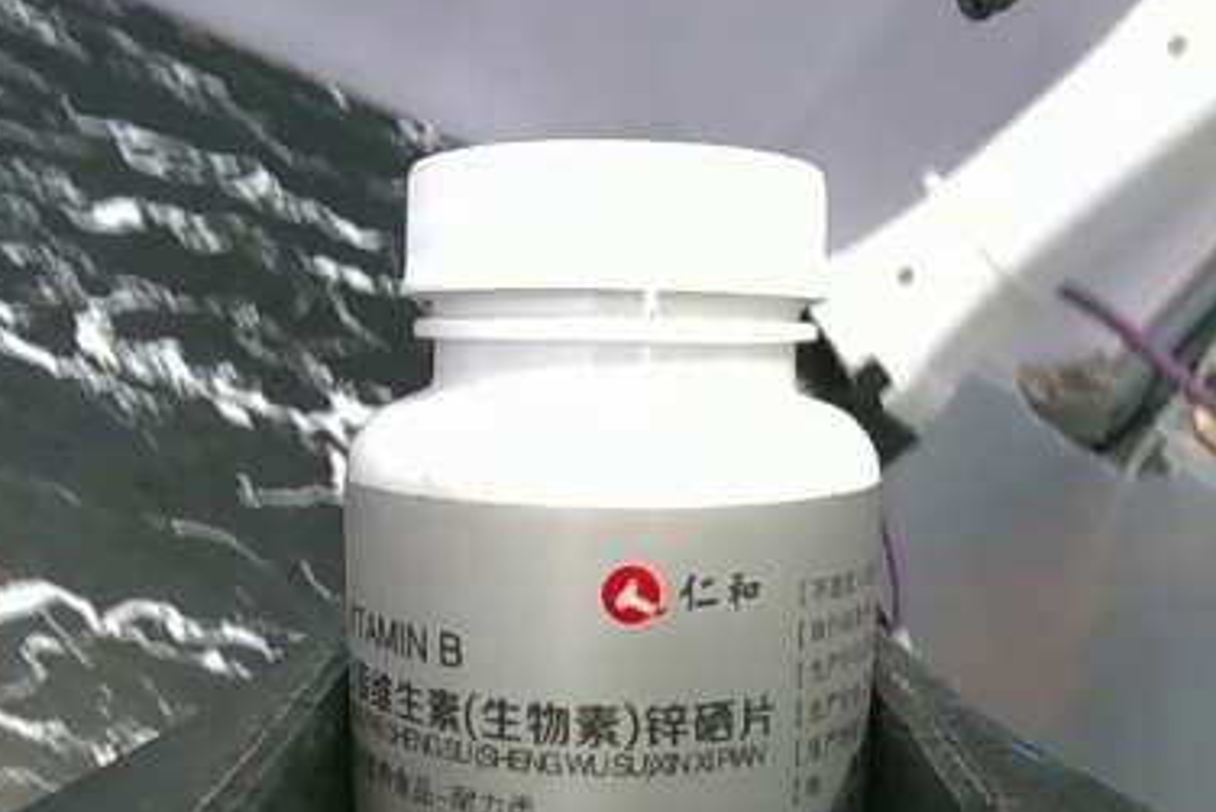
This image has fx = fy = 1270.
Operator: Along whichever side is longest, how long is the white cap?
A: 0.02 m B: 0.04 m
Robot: B
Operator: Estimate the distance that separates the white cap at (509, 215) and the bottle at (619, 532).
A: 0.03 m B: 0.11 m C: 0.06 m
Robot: A
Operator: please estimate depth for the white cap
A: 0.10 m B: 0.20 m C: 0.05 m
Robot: A
